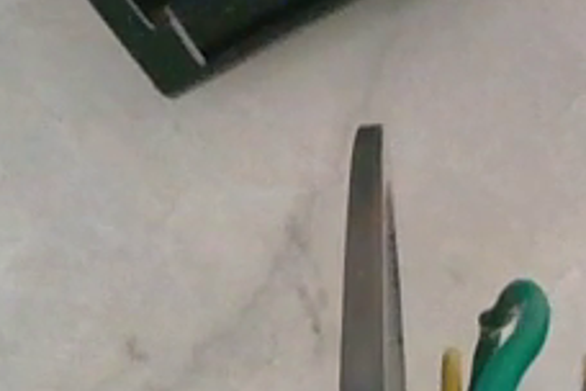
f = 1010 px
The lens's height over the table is 12.3 inches.
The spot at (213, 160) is 0.0 inches above the table.
